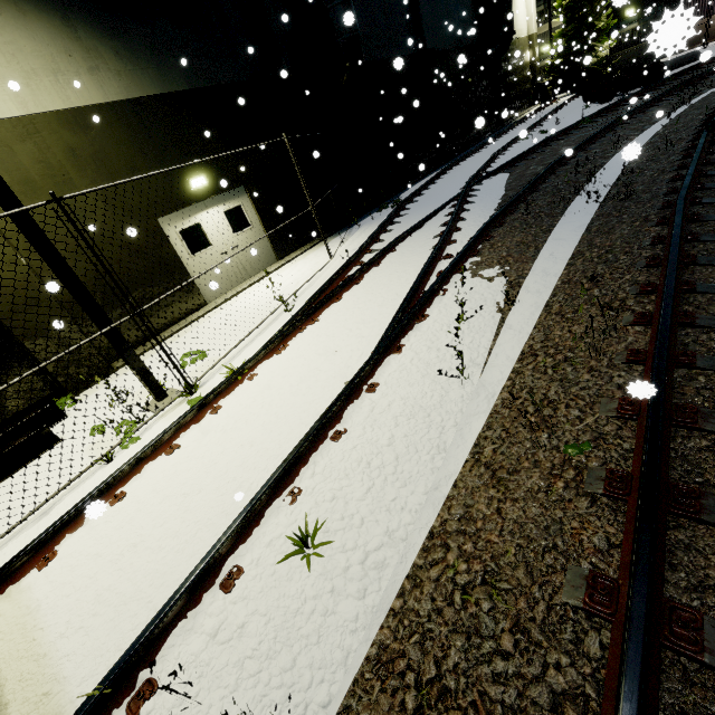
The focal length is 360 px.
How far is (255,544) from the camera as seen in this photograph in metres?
2.74

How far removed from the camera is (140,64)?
338 inches

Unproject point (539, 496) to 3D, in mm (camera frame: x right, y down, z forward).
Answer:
(1228, 941, 2418)

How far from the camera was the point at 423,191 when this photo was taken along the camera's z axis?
1293cm

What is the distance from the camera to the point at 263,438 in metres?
3.89

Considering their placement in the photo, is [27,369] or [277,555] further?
[27,369]

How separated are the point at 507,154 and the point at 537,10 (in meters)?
29.3

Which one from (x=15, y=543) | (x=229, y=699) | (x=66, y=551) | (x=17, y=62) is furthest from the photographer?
(x=17, y=62)

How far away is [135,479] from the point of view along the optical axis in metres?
4.02

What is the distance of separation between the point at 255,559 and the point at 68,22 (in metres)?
11.2

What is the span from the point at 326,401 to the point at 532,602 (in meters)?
2.62

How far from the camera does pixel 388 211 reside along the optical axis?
39.2 feet

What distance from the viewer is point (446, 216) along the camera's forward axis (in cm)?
891

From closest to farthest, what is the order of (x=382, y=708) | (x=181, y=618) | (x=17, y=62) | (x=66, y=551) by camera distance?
(x=382, y=708) < (x=181, y=618) < (x=66, y=551) < (x=17, y=62)

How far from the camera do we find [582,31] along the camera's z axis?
26391mm

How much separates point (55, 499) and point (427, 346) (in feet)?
16.3

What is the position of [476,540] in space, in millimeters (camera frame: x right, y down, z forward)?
(785, 1205, 2359)

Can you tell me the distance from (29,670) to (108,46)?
11.3 metres

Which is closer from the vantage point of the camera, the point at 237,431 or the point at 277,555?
the point at 277,555

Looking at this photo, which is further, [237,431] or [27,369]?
[27,369]

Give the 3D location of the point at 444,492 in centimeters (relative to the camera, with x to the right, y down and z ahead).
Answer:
(68, 106, 281)

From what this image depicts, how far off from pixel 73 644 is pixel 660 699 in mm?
3549

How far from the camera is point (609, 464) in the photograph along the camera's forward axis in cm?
240
